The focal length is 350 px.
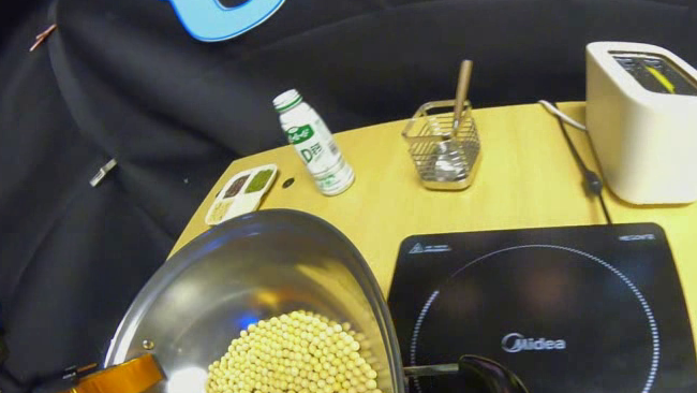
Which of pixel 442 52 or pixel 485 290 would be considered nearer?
pixel 485 290

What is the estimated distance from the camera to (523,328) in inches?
8.69

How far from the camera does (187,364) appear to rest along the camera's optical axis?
0.231 metres

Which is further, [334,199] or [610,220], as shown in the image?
[334,199]

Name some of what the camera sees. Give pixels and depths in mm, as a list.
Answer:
- pot [243, 294]: 244 mm
- white toaster [652, 124]: 221 mm
- black induction cooktop [577, 307]: 209 mm

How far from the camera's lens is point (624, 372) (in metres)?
0.148

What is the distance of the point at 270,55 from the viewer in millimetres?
755

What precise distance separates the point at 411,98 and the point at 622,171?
53.2 cm

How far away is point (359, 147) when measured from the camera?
67.5cm

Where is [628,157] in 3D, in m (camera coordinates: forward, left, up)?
(0.269, -0.283, 0.061)

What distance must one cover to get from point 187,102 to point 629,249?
40.57 inches

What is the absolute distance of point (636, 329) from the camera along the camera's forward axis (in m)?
0.167

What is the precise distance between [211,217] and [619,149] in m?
0.724

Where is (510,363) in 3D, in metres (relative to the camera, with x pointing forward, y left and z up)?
(0.202, -0.114, -0.138)

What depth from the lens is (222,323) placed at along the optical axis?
0.806 feet

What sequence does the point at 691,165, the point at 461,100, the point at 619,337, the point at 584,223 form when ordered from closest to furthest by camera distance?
the point at 619,337
the point at 691,165
the point at 584,223
the point at 461,100

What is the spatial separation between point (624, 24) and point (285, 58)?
73.5 cm

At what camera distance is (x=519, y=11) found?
52.1 cm
